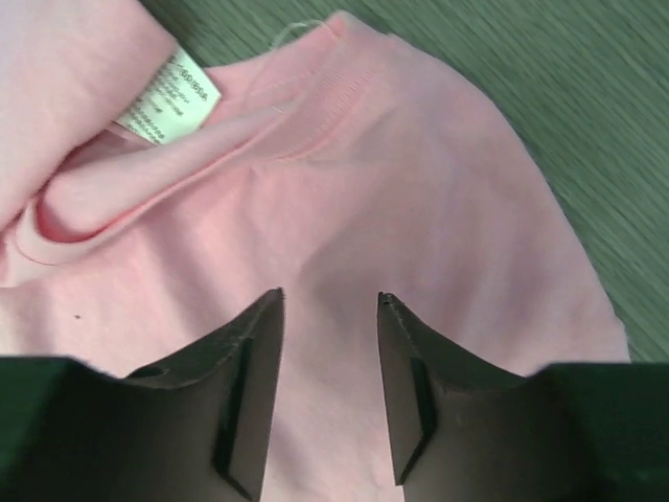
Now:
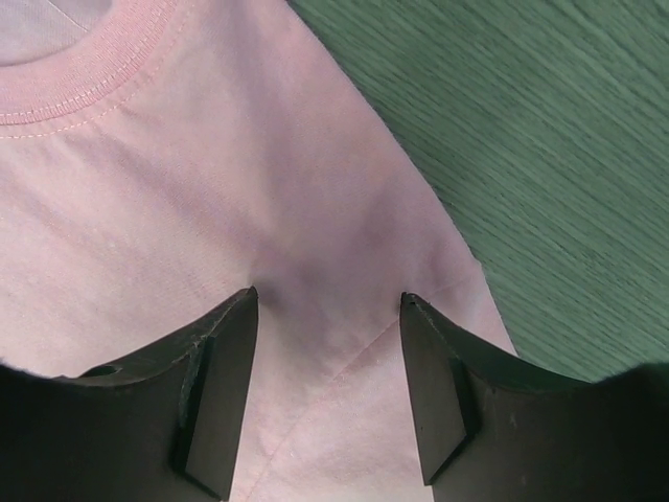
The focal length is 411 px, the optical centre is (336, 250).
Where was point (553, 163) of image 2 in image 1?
out of view
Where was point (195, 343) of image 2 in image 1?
on the gripper
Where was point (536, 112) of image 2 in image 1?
out of view
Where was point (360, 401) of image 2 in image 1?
hidden
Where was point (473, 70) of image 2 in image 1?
out of view
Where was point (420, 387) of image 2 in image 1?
on the gripper
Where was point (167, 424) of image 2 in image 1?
on the gripper
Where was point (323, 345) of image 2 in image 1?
hidden
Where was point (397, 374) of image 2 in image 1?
hidden
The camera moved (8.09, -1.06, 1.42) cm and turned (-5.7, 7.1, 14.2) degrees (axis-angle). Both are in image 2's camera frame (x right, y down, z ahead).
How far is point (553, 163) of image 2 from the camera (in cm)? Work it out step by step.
In image 1: out of view, so can't triangulate
Depth by eye ≈ 14.6 cm
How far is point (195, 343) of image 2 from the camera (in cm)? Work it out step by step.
In image 1: it moves with the camera, so can't triangulate
Depth by eye ≈ 9.2 cm
